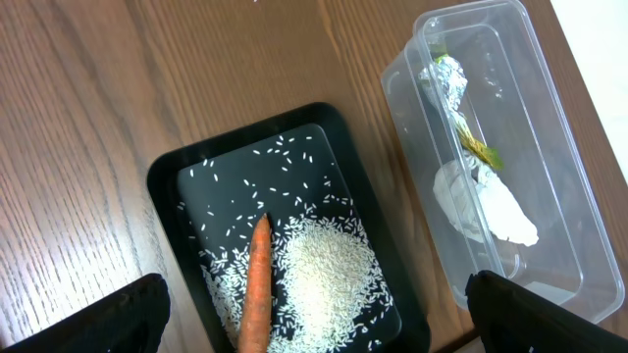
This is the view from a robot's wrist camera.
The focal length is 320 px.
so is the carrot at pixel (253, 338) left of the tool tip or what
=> Yes
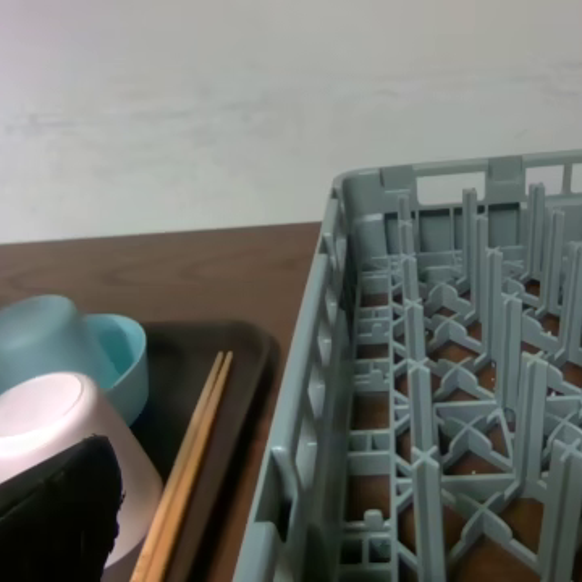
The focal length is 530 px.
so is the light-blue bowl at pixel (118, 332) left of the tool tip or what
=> Yes
